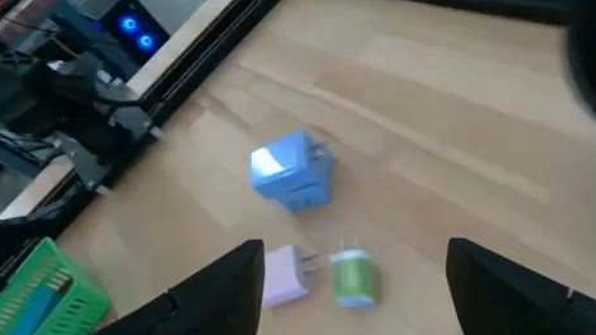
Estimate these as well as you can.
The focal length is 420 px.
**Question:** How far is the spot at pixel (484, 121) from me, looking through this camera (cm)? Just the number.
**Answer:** 34.8

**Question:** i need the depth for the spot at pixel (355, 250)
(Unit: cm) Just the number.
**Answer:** 31.0

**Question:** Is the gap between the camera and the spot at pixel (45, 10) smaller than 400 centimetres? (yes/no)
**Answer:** yes

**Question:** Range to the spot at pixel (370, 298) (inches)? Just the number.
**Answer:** 11.7

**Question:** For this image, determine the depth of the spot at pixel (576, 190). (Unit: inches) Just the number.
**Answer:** 11.0

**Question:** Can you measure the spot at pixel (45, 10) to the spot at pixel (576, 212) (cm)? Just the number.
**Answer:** 197.3

